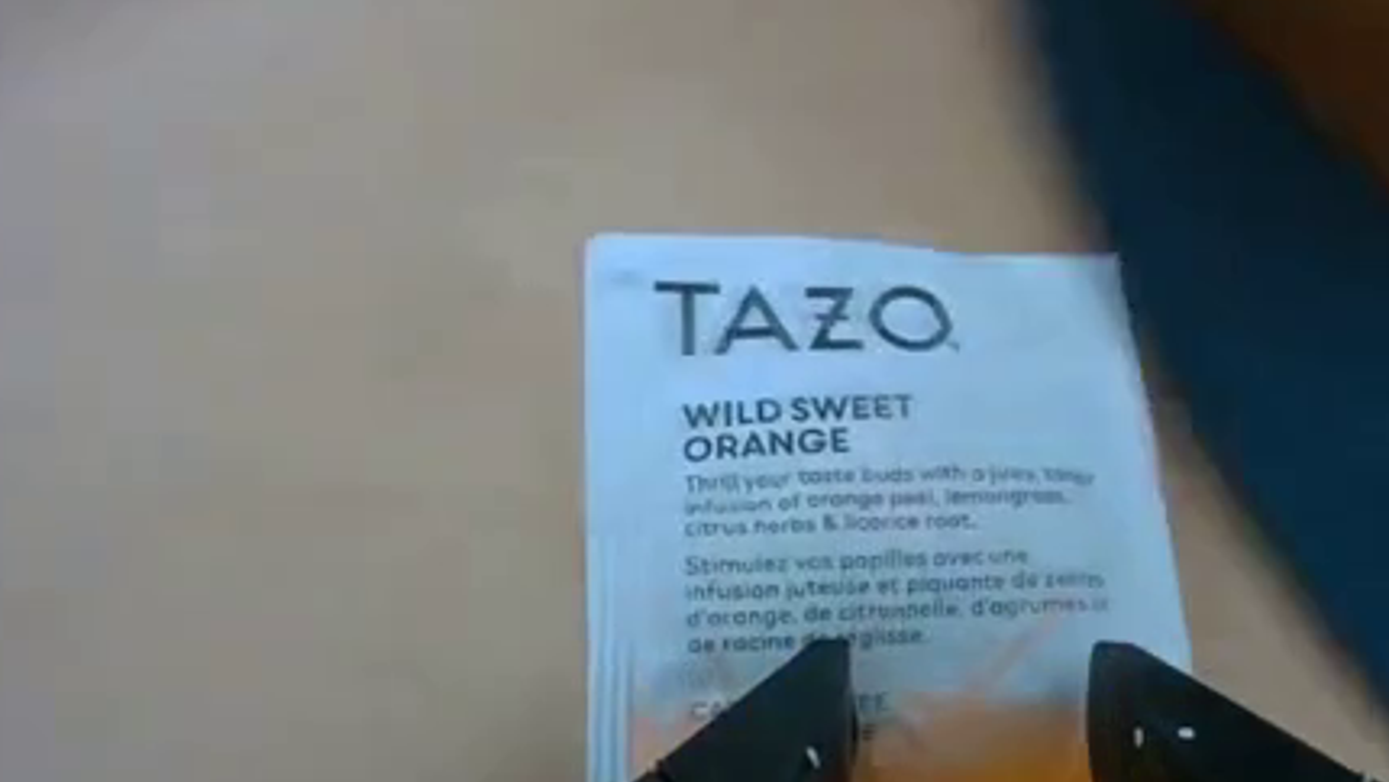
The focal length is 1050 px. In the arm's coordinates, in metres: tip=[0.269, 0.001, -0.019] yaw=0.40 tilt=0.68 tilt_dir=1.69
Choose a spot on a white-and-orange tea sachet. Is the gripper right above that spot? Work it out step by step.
White-and-orange tea sachet: pixel (880, 470)
Spot straight below the gripper: (917, 699)
Gap right in the image ≈ -0.004 m
Gap up in the image ≈ 0.028 m
Image right, in the arm's axes = (cos(yaw), sin(yaw)) = (cos(0.40), sin(0.40)) = (0.921, 0.389)
Image up, in the arm's axes = (-sin(yaw), cos(yaw)) = (-0.389, 0.921)
Move = gap right × image right + gap up × image up = -0.004 × (0.921, 0.389) + 0.028 × (-0.389, 0.921) = (-0.015, 0.024) m
Target = tip + move = (0.269, 0.001) + (-0.015, 0.024) = (0.254, 0.025) m
Distance to move = √((-0.015)² + 0.024²) = 0.028 m
Lined up (within 0.02 m)? 0.028 ≥ 0.02, so no
